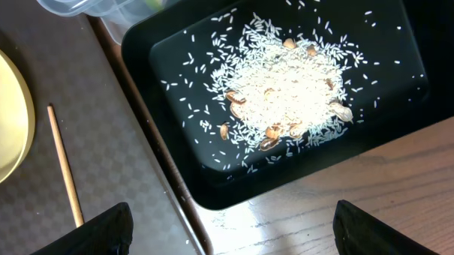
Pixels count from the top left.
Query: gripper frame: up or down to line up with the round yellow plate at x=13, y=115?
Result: Down.
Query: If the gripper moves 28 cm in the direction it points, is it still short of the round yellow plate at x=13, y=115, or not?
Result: No.
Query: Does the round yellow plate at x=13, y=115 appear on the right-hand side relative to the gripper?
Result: No.
